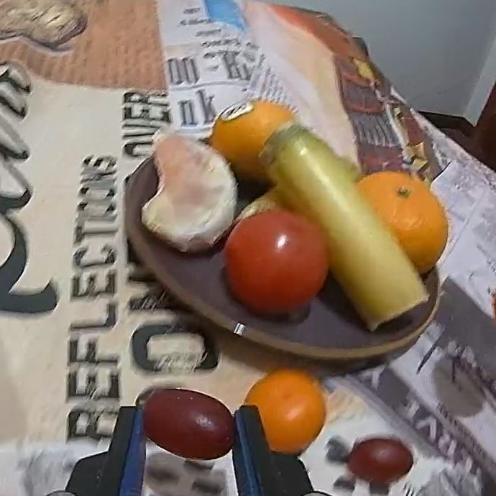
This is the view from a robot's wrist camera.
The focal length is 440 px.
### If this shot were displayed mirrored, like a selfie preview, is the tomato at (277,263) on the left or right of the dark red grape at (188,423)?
left

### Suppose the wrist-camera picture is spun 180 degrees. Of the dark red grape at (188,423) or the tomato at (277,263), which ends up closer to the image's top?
the dark red grape

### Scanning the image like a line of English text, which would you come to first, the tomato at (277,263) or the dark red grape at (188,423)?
the dark red grape

